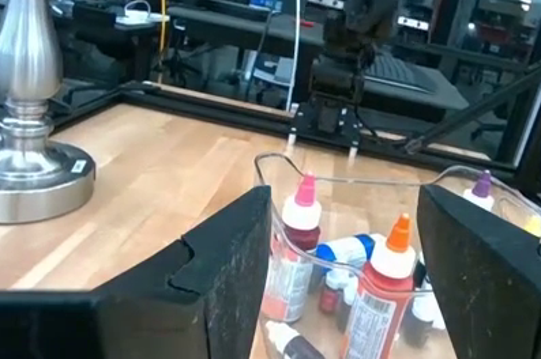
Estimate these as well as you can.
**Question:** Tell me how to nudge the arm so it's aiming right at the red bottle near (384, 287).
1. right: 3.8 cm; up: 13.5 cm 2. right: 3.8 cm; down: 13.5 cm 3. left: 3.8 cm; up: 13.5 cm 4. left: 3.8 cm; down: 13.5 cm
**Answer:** 2.

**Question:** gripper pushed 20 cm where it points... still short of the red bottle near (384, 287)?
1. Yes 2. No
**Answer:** 2.

